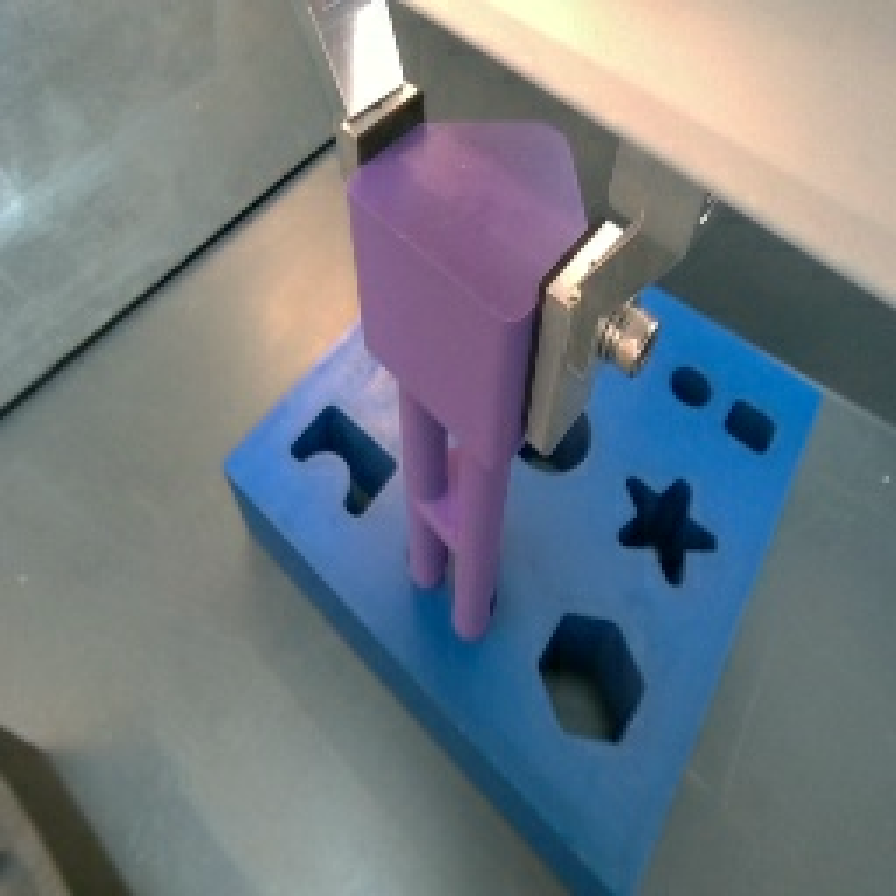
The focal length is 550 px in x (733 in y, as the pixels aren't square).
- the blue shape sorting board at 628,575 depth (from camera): 25 cm
